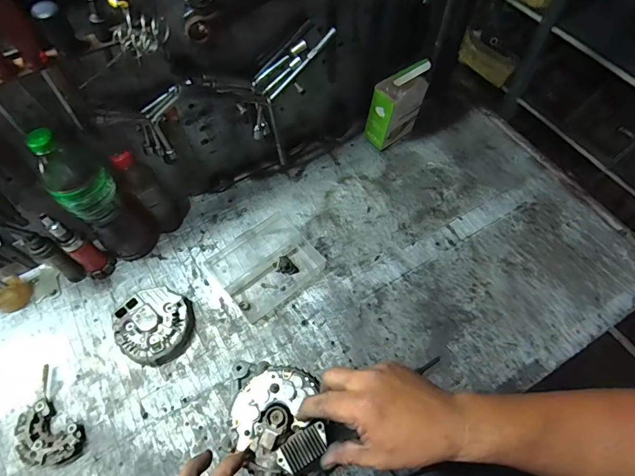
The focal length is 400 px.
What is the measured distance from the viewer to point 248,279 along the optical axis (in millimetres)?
667

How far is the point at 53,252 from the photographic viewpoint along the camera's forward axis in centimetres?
60.9

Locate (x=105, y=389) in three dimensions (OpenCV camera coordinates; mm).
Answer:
(-316, 227, 591)

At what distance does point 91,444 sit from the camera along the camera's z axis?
557 millimetres

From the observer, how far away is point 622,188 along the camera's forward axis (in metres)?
1.362

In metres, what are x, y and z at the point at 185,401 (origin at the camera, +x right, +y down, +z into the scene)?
(-0.193, 0.239, 0.580)

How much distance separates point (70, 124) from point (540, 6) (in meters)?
1.430

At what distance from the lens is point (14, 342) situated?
0.629 metres

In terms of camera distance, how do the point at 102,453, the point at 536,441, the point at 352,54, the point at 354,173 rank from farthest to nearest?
the point at 354,173 > the point at 352,54 > the point at 102,453 > the point at 536,441

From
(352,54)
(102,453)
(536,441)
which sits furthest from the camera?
(352,54)

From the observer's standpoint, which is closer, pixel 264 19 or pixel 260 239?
pixel 264 19

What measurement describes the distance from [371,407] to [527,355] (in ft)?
1.177

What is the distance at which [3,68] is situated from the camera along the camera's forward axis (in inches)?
15.73

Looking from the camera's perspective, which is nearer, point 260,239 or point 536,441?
point 536,441

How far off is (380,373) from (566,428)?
0.540 feet

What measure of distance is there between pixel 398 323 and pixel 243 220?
1.073ft

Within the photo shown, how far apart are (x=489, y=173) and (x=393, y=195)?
0.634 feet

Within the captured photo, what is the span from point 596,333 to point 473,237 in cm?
23.0

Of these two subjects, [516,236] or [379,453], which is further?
[516,236]

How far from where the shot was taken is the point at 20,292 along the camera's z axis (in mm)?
657

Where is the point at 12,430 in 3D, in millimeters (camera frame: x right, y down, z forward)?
(-429, 271, 558)

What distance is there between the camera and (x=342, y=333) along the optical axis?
0.622m

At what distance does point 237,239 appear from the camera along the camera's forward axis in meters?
0.705
